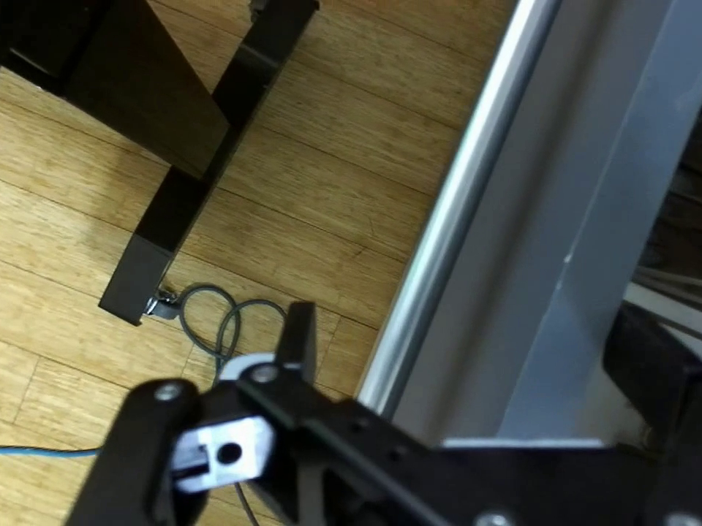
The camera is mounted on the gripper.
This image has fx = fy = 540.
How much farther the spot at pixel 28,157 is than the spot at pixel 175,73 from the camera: 44 centimeters.
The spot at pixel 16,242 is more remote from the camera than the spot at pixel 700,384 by 86 centimeters.
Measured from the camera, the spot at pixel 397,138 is 101 centimeters away.
